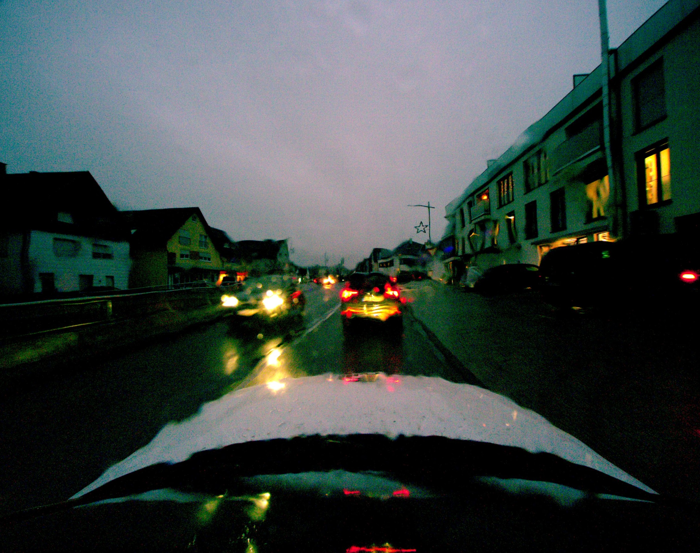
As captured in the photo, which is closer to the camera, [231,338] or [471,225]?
[231,338]

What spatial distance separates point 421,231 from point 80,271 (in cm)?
3322

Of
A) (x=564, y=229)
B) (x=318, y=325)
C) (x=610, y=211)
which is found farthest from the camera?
(x=564, y=229)

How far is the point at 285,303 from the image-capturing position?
8.58m

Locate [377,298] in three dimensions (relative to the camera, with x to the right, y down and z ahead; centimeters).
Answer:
(64, 64, 729)

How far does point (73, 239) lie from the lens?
24481 millimetres

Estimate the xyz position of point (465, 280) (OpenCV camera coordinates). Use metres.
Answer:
(7.25, 0.34, 17.17)

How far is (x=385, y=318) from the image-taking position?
7242 millimetres

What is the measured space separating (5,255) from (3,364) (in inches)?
1131

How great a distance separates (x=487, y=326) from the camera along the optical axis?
7026 mm

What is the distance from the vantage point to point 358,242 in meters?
7.23

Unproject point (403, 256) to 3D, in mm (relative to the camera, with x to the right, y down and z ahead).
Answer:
(13420, -5091, 72905)

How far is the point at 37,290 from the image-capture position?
21.8m

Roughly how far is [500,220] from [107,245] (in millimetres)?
38846

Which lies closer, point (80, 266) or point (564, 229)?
point (564, 229)

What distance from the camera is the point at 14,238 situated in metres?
21.5

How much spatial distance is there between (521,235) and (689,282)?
16702 millimetres

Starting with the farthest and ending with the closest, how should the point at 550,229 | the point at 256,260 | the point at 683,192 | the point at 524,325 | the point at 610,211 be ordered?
the point at 256,260, the point at 550,229, the point at 610,211, the point at 683,192, the point at 524,325

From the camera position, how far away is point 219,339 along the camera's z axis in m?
6.65

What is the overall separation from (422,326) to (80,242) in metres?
33.6

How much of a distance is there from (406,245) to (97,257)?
6648cm

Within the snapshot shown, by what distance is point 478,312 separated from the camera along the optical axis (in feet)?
29.9
